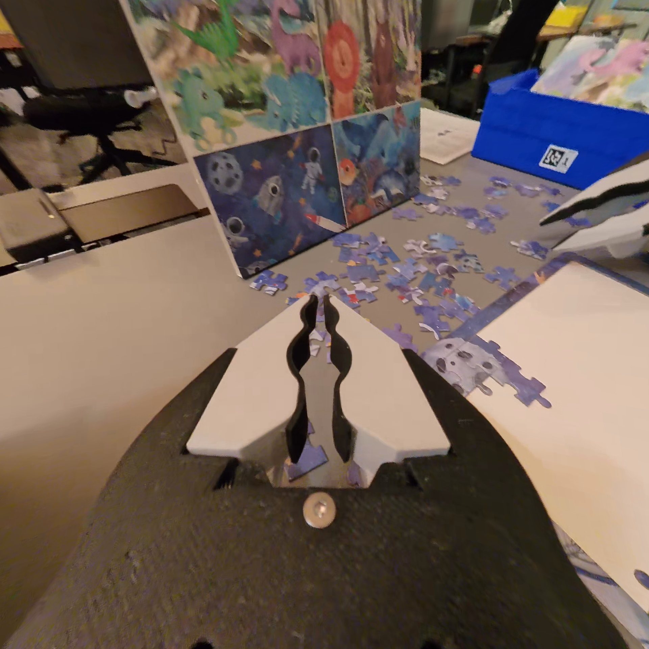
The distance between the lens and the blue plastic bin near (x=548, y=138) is 17 inches.
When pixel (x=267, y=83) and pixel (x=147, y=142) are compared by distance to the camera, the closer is pixel (x=267, y=83).
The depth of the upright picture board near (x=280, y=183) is 11 inches.
